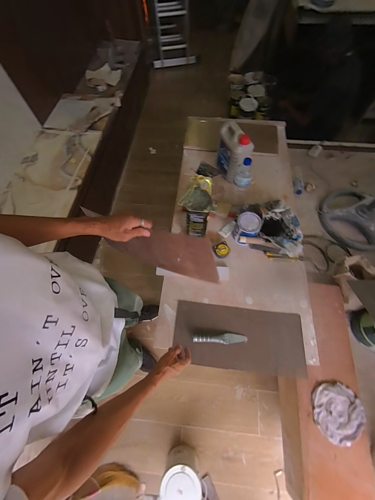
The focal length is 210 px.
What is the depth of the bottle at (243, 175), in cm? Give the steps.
Edge pixels: (249, 157), (239, 188)
True size across the view: about 14.0 cm
Size in pixels = sqrt((249 - 239)^2 + (188 - 157)^2) = 33 px
Depth = focal length * true size / size in pixels = 210 * 14.0 / 33 = 89.1 cm
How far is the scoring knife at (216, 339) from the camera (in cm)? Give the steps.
Edge pixels: (192, 338), (247, 338)
True size across the view: about 20.5 cm
Size in pixels = 247 - 192 = 55 px
Depth = focal length * true size / size in pixels = 210 * 20.5 / 55 = 78.3 cm
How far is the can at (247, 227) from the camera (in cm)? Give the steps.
Edge pixels: (251, 211), (242, 244)
True size across the view: about 15.2 cm
Size in pixels = sqrt((251 - 242)^2 + (244 - 211)^2) = 34 px
Depth = focal length * true size / size in pixels = 210 * 15.2 / 34 = 93.9 cm
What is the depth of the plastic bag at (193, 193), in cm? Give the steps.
Edge pixels: (197, 175), (197, 211)
True size across the view: about 13.7 cm
Size in pixels = 211 - 175 = 36 px
Depth = focal length * true size / size in pixels = 210 * 13.7 / 36 = 79.9 cm
